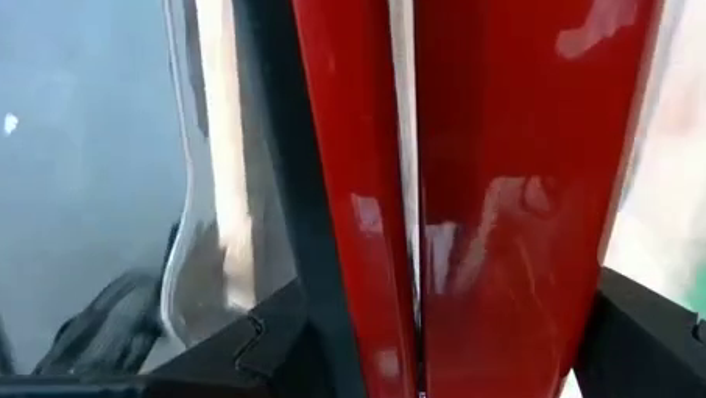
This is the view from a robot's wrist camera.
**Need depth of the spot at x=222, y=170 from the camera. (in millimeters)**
Approx. 239 millimeters.

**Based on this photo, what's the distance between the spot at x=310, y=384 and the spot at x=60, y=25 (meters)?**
Approx. 0.239 meters.

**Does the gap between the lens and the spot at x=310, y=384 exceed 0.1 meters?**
No.

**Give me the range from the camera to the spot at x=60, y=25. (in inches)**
Approx. 9.7 inches.

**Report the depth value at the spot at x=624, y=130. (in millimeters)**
Approx. 57 millimeters.

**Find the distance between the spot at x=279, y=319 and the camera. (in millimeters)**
Approx. 75 millimeters.

